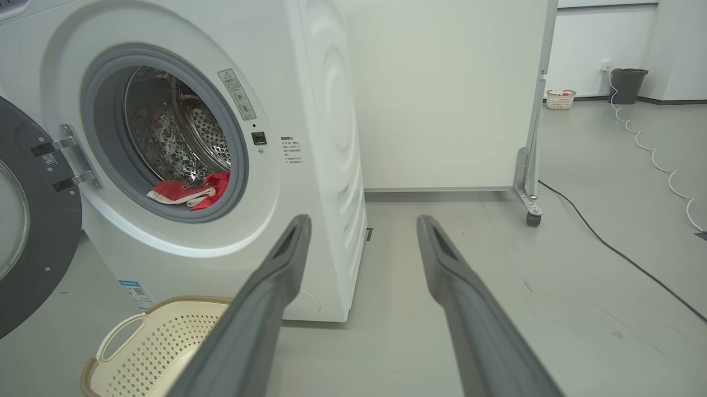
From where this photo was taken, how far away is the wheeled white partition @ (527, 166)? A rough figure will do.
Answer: 995mm
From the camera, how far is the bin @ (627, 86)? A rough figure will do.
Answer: 2490mm
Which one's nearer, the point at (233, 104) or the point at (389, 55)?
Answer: the point at (233, 104)
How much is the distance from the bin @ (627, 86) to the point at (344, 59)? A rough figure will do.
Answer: 3377mm
